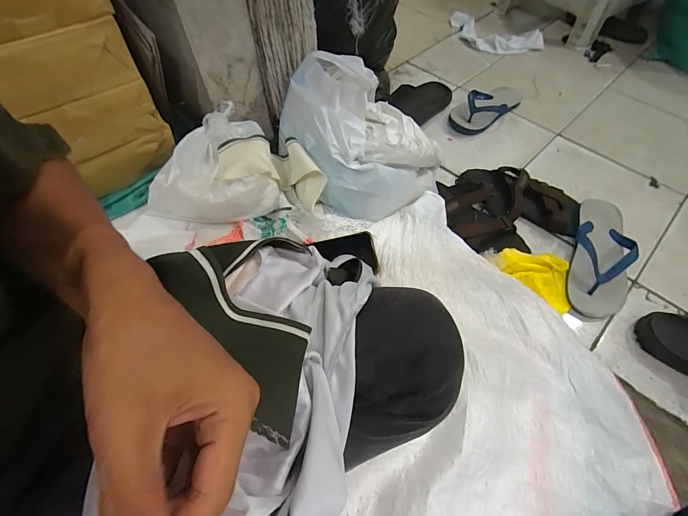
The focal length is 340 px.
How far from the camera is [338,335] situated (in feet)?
0.88

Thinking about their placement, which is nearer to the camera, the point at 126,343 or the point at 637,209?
the point at 126,343

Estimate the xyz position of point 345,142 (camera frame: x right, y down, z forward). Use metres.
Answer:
(0.003, -0.182, 0.538)

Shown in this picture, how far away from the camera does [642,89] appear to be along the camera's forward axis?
0.95 meters

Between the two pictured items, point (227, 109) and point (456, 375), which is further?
point (227, 109)

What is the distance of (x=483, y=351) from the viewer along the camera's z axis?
1.542 feet

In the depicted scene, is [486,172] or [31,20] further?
[486,172]

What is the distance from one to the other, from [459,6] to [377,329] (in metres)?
1.38

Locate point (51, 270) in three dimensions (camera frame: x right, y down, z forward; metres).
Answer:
(-0.186, 0.008, 0.218)

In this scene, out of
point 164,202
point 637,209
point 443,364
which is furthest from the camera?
point 637,209

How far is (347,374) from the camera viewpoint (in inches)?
10.21

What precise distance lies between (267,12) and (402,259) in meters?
0.47

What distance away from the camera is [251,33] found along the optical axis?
1.940ft

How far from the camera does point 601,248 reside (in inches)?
26.22

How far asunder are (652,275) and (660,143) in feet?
1.32

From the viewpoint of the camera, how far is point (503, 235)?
0.68 m

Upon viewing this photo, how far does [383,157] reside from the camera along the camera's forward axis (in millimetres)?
553

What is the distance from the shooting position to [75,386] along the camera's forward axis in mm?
292

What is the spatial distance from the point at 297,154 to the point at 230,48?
20.2 centimetres

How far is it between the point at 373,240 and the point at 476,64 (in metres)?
0.80

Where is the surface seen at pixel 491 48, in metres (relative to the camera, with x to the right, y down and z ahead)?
(0.451, -0.639, 1.045)

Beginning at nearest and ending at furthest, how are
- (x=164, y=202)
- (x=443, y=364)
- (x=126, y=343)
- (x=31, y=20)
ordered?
(x=126, y=343) → (x=443, y=364) → (x=31, y=20) → (x=164, y=202)

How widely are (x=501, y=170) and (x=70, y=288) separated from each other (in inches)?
29.85
